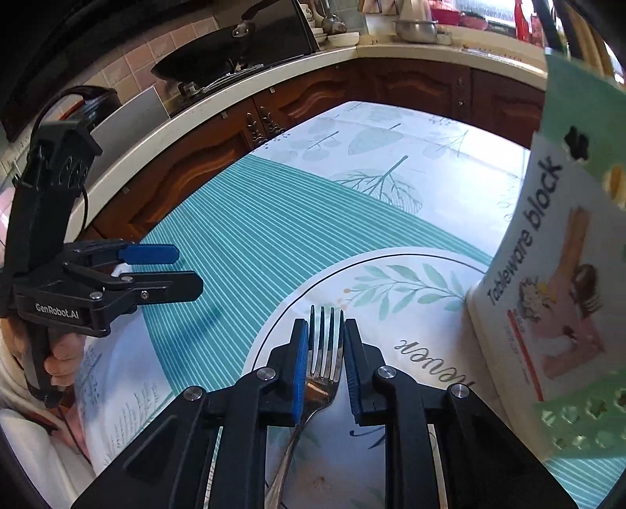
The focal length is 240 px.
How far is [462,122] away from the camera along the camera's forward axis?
50.0cm

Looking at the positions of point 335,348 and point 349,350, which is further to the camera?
point 335,348

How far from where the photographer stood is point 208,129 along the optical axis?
410 millimetres

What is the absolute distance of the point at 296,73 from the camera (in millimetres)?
458

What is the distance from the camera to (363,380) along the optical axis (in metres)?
0.08

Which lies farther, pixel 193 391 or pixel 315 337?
pixel 315 337

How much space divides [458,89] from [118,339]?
863 millimetres

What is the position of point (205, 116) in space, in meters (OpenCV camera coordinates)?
(-0.232, -0.314, 0.385)

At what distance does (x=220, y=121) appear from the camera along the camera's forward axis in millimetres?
416

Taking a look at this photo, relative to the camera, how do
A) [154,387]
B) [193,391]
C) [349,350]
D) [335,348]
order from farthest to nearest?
[154,387] → [335,348] → [349,350] → [193,391]

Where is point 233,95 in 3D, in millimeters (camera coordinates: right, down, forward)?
(-180, -371, 396)

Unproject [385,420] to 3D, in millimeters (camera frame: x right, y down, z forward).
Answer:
(22, 50, 66)

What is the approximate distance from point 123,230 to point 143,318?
1.008ft

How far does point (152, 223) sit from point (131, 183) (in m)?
0.10

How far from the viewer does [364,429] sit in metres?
0.11

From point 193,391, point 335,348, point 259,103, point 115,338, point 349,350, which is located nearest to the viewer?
point 193,391

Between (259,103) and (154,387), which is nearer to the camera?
(154,387)

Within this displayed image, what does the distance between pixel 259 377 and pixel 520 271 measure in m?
0.12

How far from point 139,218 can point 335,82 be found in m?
0.63

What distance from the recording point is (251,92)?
0.42 metres

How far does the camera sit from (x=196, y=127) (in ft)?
1.28

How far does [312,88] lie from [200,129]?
31.9 centimetres

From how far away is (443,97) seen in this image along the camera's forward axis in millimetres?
479
